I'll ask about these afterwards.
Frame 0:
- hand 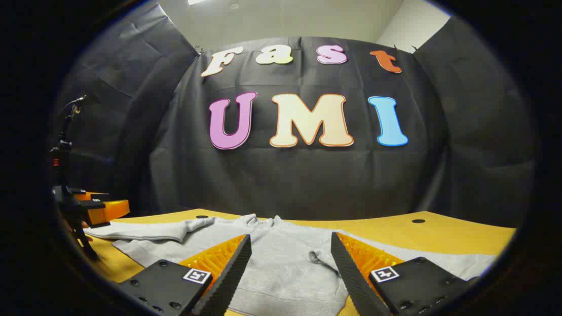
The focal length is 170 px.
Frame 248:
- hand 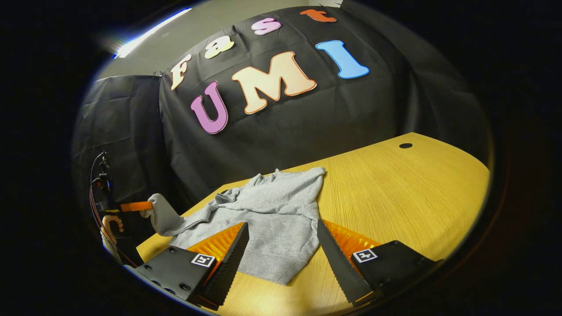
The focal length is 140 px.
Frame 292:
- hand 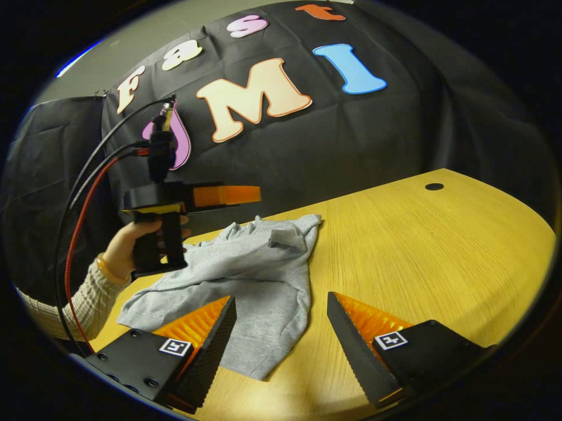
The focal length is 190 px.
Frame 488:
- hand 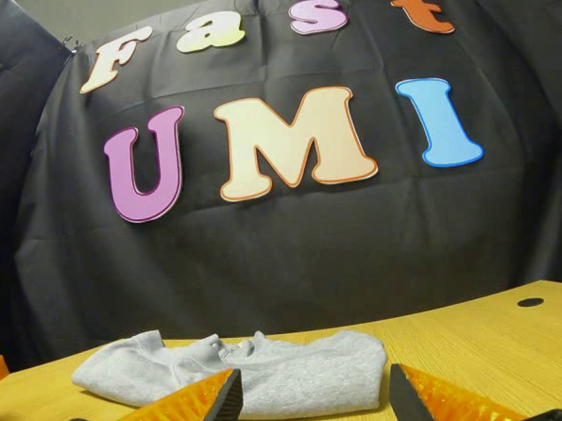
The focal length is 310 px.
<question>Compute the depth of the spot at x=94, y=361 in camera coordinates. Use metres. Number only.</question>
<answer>0.362</answer>
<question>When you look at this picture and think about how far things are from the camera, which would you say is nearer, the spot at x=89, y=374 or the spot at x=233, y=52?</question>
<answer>spot at x=89, y=374</answer>
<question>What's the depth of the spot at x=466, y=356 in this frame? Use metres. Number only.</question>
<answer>0.296</answer>
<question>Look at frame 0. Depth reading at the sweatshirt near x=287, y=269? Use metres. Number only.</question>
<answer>0.230</answer>
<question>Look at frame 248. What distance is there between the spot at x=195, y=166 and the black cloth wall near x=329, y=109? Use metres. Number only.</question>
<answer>0.932</answer>
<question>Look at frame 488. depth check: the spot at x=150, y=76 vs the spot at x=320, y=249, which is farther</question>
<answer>spot at x=150, y=76</answer>
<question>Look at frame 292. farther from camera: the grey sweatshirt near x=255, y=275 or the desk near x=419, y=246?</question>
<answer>grey sweatshirt</answer>
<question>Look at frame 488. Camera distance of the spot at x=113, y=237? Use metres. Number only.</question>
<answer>0.750</answer>
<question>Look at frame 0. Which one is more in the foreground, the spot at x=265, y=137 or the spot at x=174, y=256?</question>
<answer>spot at x=174, y=256</answer>
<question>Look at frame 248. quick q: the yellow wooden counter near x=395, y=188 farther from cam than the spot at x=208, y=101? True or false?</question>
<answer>false</answer>
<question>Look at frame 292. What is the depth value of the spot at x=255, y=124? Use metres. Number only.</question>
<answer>0.576</answer>
